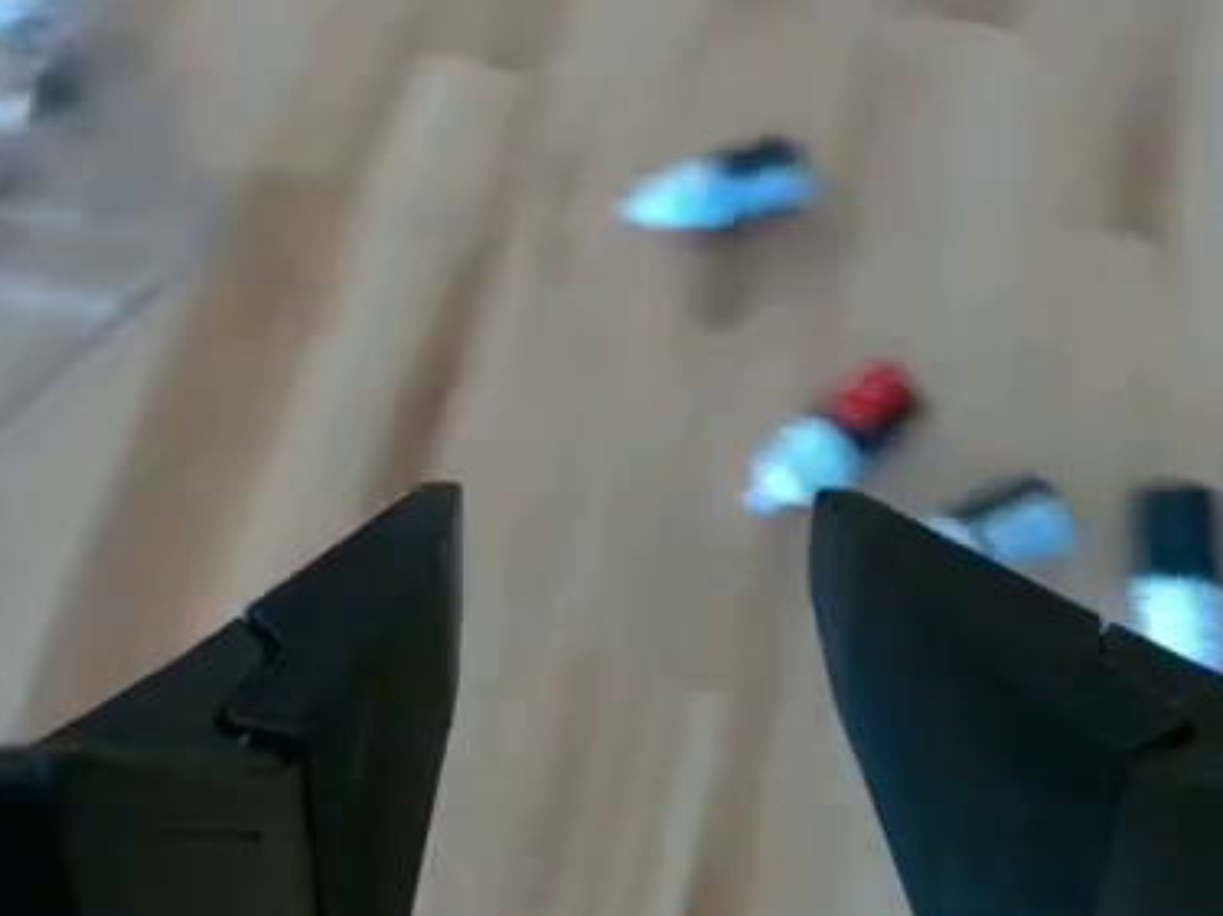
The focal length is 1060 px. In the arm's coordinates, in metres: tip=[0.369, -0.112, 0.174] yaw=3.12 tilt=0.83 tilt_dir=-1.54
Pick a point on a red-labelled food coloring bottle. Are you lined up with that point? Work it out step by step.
Red-labelled food coloring bottle: pixel (816, 458)
Where the gripper would land if lowered straight down: (639, 749)
Error right in the picture ≈ 0.046 m
Error up in the picture ≈ 0.065 m
Picture right, in the arm's axes = (cos(yaw), sin(yaw)) = (cos(3.12), sin(3.12)) = (-1.000, 0.022)
Picture up, in the arm's axes = (-sin(yaw), cos(yaw)) = (-0.022, -1.000)
Move = error right × picture right + error up × picture up = 0.046 × (-1.000, 0.022) + 0.065 × (-0.022, -1.000) = (-0.047, -0.064) m
Goal = tip + move = (0.369, -0.112) + (-0.047, -0.064) = (0.322, -0.176) m
Distance to move = √((-0.047)² + (-0.064)²) = 0.079 m
Lined up (within 0.02 m)? 0.079 ≥ 0.02, so no
